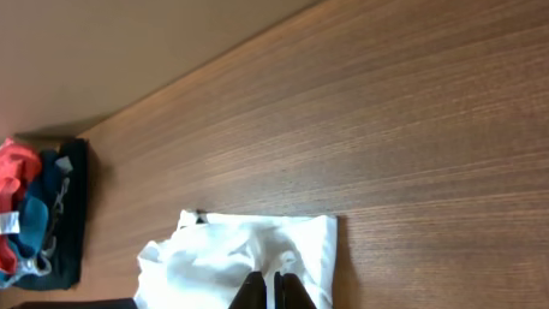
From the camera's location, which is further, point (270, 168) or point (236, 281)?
point (270, 168)

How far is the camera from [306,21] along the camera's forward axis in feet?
1.445

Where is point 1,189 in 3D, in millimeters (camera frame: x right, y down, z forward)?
(-431, 55, 617)

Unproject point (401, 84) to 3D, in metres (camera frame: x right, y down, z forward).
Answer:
(0.117, -0.064, 0.354)

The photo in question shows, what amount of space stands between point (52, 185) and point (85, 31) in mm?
342

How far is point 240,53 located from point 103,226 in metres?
0.385

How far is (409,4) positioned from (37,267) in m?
0.701

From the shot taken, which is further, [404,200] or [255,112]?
[255,112]

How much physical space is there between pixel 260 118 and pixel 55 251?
18.72 inches

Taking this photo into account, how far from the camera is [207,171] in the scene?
512 millimetres

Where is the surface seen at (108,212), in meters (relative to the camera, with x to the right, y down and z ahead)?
(-0.280, 0.097, 0.661)

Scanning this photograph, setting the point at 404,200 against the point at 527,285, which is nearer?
the point at 527,285

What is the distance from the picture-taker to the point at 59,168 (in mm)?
709

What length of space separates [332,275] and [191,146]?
0.275 m

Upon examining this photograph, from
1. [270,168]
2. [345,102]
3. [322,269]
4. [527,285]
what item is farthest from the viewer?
[270,168]

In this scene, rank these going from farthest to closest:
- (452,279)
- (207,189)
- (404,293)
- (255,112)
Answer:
(207,189)
(255,112)
(404,293)
(452,279)

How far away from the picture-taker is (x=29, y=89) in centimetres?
58.5

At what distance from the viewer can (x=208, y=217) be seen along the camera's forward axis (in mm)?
493

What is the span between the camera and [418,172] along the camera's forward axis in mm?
331

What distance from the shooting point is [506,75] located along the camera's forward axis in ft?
0.979

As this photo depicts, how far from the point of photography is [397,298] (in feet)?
1.068

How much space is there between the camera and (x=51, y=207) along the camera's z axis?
2.200ft

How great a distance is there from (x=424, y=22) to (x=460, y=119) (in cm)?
9.8
